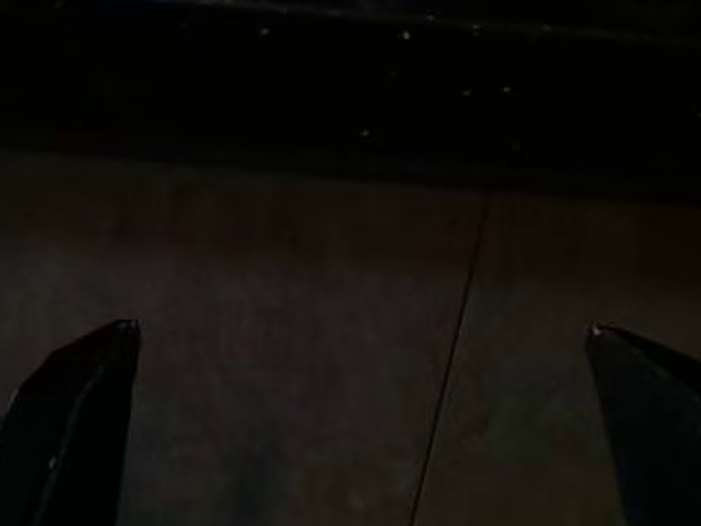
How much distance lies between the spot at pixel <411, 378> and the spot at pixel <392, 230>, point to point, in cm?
7.7 cm.
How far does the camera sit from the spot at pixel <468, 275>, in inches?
12.0 in.
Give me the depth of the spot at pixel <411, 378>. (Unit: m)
0.339 m.
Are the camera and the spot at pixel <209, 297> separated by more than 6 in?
Yes.
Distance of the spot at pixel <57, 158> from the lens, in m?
0.274 m.
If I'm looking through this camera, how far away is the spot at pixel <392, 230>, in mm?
293 mm.
